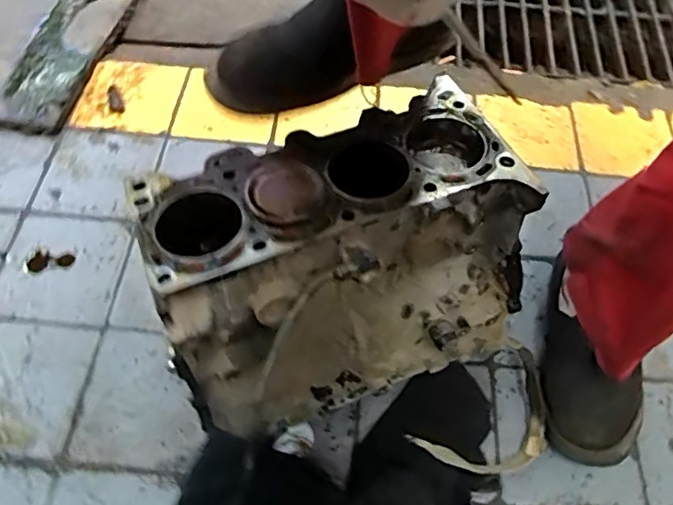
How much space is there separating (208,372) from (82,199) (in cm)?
39.3

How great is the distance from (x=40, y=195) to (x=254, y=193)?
0.457 m

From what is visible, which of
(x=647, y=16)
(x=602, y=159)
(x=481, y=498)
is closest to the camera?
(x=481, y=498)

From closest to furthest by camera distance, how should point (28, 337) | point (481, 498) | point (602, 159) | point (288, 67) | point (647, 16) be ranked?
1. point (288, 67)
2. point (481, 498)
3. point (28, 337)
4. point (602, 159)
5. point (647, 16)

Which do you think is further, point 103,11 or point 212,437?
point 103,11

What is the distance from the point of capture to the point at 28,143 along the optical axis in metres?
0.799

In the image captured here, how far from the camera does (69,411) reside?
607 mm

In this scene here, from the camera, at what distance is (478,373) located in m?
0.650

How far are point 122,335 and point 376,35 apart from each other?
0.463 meters

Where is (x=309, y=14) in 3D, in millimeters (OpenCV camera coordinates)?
(-23, -202, 467)

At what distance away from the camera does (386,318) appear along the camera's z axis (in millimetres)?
542

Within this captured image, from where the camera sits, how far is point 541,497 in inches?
22.93

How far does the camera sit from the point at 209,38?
3.135 feet

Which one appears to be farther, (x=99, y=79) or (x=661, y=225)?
(x=99, y=79)

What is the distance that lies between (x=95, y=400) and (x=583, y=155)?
0.753 meters

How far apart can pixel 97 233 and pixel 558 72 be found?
2.755 feet

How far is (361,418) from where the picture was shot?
61.7cm

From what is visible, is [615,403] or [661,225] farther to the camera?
[615,403]

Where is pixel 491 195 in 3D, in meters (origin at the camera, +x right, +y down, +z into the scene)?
(0.139, -0.051, 0.492)

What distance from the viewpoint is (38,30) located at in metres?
0.926

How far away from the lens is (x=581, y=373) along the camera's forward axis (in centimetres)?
61.8

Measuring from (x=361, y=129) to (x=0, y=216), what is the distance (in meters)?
0.529

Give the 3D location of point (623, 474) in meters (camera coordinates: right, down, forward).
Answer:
(0.312, 0.241, 0.598)
